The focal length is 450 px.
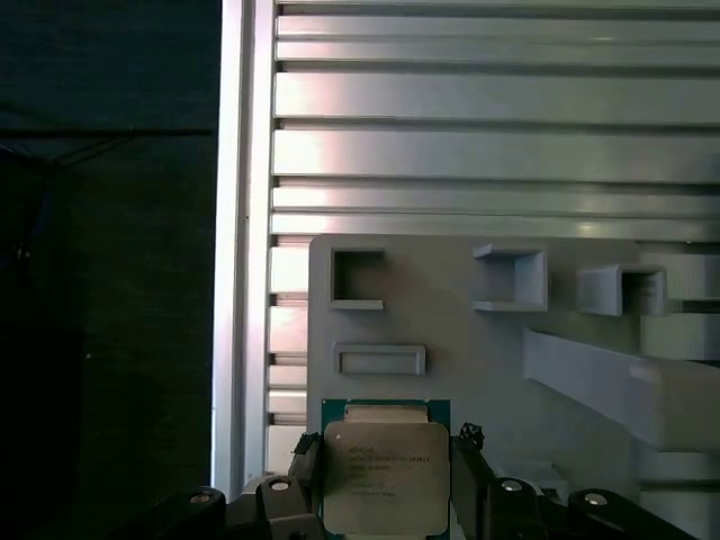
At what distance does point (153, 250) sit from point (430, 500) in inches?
45.15

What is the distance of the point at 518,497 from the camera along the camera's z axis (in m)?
0.106

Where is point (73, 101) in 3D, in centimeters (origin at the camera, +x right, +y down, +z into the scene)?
(-75.6, -46.2, 116.9)

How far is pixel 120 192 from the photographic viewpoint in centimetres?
115.3

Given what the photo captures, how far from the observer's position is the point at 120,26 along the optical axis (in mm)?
1169

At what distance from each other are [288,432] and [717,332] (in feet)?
0.967

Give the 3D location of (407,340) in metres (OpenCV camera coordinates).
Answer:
(0.032, 0.042, 0.291)

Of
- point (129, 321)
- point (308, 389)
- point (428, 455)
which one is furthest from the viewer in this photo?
point (129, 321)

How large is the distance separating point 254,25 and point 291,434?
280 mm

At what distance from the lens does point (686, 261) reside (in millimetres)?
297

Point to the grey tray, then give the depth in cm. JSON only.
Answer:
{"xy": [450, 316], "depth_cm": 29.1}

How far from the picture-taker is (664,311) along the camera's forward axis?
0.824ft

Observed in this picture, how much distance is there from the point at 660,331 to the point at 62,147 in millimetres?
1248

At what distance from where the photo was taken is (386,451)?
152mm

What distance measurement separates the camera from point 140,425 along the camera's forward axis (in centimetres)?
112.7

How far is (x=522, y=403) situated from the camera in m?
0.290

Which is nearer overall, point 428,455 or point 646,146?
point 428,455

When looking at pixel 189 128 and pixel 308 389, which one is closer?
pixel 308 389
